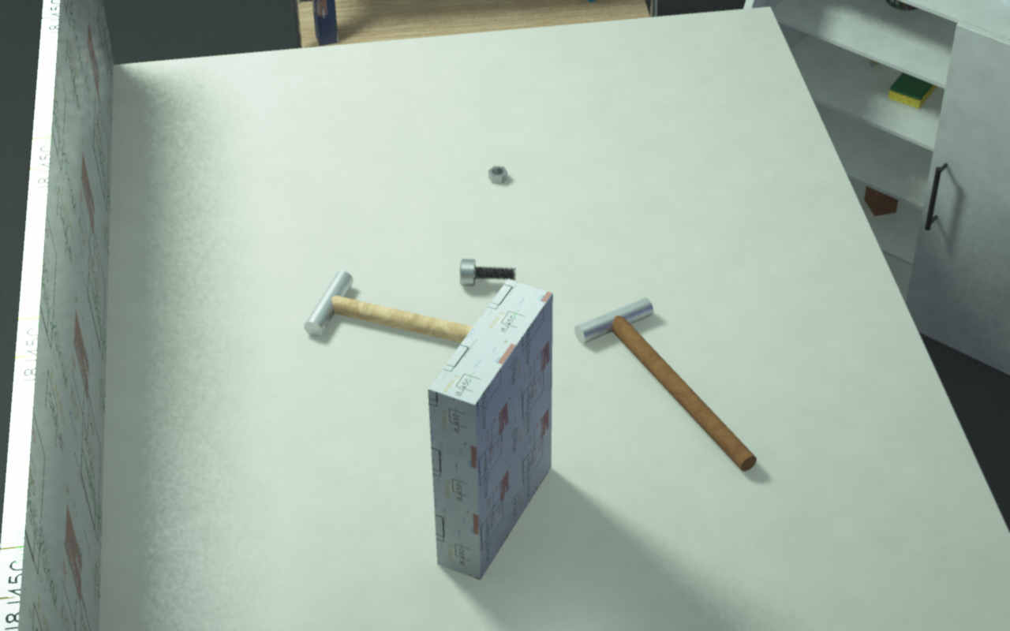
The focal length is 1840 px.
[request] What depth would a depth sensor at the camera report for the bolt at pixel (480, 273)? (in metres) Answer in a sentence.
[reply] Relative to the camera, the bolt at pixel (480, 273) sits at a depth of 2.54 m.
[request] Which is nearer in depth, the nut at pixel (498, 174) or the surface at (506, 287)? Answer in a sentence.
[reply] Of the surface at (506, 287) and the nut at pixel (498, 174), the one nearer the lens is the surface at (506, 287).
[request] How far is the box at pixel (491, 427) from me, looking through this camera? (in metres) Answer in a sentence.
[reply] The depth at the box at pixel (491, 427) is 2.05 m.
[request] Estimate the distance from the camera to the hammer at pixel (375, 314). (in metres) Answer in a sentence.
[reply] Looking through the camera, the hammer at pixel (375, 314) is about 2.49 m away.
